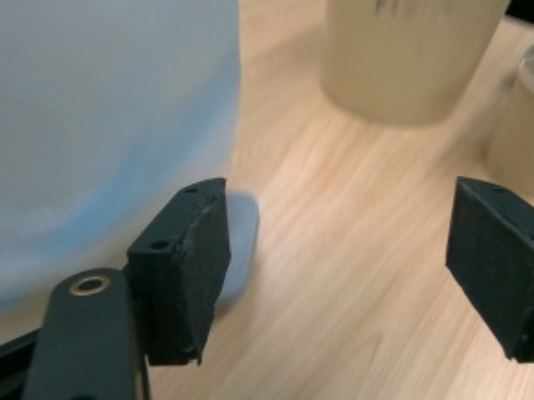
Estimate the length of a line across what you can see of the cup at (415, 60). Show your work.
Actual size ≈ 12.1 cm
Edge pixels: (323, 60), (478, 60)
Apparent size = 478 - 323 = 155 px
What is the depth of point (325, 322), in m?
0.219
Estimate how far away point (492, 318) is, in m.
0.091
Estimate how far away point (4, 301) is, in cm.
8.8
